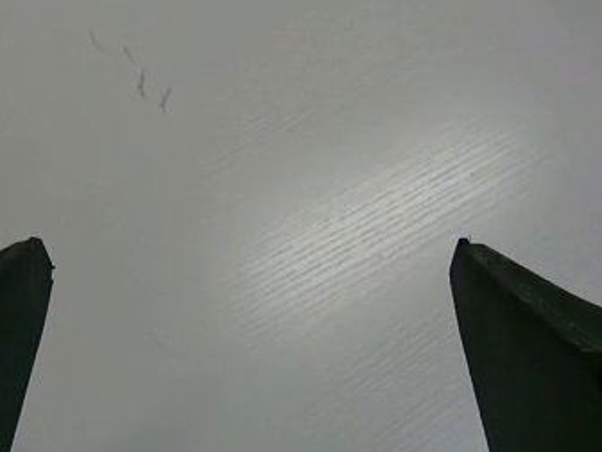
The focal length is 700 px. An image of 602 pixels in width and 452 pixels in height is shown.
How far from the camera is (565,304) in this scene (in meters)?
0.107

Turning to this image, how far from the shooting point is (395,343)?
1.366ft

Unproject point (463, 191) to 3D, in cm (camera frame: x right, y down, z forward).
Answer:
(10.1, -2.2, 44.2)

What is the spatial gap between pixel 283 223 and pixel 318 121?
2.69 inches

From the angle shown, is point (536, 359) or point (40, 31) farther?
point (40, 31)

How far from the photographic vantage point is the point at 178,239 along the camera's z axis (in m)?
0.405

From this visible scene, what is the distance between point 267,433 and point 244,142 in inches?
6.58

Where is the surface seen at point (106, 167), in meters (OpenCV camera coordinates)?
(-0.114, -0.034, 0.405)

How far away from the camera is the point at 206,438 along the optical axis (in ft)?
1.273

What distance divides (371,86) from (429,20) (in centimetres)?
6.4

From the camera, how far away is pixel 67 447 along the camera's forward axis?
0.375m

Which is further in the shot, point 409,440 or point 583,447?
point 409,440

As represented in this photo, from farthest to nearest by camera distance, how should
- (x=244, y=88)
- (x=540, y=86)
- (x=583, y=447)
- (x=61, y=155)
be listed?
1. (x=540, y=86)
2. (x=244, y=88)
3. (x=61, y=155)
4. (x=583, y=447)

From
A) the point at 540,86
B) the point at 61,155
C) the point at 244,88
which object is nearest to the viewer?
the point at 61,155

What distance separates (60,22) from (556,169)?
32.7 centimetres

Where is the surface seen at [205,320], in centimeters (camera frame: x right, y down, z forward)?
(-5.4, 5.2, 39.9)

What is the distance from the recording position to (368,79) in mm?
445

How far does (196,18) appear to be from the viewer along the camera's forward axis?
0.432m

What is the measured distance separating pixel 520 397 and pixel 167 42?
1.191 feet

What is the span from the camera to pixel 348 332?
0.413m

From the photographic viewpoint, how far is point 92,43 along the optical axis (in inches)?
16.43

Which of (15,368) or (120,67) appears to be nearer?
(15,368)

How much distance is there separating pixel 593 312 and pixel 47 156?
0.356 metres
